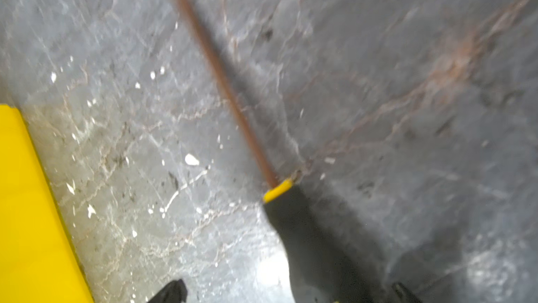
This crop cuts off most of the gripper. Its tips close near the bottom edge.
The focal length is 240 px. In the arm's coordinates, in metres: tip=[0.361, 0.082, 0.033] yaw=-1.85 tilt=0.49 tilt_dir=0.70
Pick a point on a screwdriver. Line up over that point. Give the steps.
Screwdriver: at (334, 302)
Where the gripper would land: (290, 282)
Error right in the image ~ 0.019 m
Error up in the image ~ -0.001 m
Image right, in the arm's axes = (cos(yaw), sin(yaw)) = (cos(-1.85), sin(-1.85)) = (-0.276, -0.961)
Image up, in the arm's axes = (-sin(yaw), cos(yaw)) = (0.961, -0.276)
Move = error right * image right + error up * image up = 0.019 * (-0.276, -0.961) + (-0.001) * (0.961, -0.276) = (-0.006, -0.018) m
Target = tip + move = (0.361, 0.082) + (-0.006, -0.018) = (0.355, 0.064) m
Distance to move = sqrt((-0.006)**2 + (-0.018)**2) = 0.019 m
Lined up already (within 0.02 m)? 0.019 < 0.02, so yes
